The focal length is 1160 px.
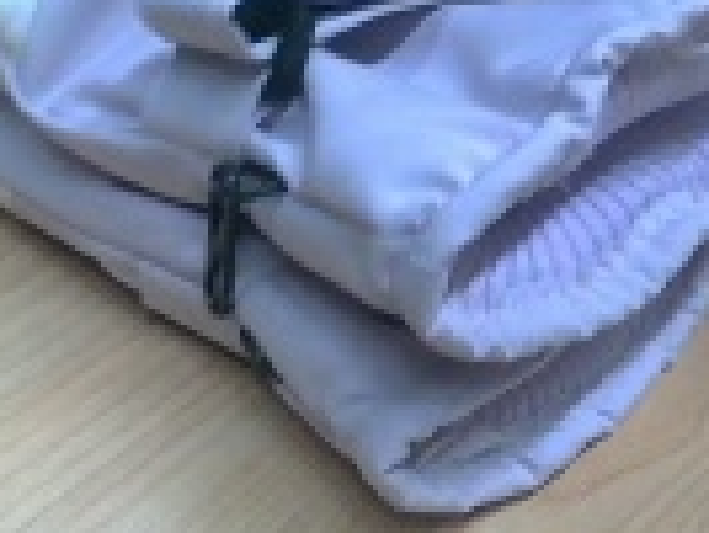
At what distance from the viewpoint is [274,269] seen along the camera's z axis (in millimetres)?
190

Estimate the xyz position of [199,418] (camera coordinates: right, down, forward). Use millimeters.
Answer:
(-27, 26, 200)

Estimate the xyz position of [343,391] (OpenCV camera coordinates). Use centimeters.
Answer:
(-0.2, 1.9, 18.0)

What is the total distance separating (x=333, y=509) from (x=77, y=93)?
9.3 cm

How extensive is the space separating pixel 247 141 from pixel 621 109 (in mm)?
59

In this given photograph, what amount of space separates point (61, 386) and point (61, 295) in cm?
2.8

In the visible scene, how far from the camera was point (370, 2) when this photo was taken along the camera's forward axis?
0.183m

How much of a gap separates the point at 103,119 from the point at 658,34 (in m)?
0.100

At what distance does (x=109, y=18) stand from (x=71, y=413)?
7.8 cm

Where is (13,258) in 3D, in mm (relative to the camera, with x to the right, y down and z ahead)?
(-71, -2, 235)

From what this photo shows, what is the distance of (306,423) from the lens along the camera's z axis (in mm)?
201

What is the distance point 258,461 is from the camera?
7.61 inches

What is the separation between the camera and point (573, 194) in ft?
0.623

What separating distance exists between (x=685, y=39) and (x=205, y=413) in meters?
0.101

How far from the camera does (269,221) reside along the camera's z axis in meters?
0.177

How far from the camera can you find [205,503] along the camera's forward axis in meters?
0.184

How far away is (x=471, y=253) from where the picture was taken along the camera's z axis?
0.569 ft

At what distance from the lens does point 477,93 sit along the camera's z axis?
17.5cm
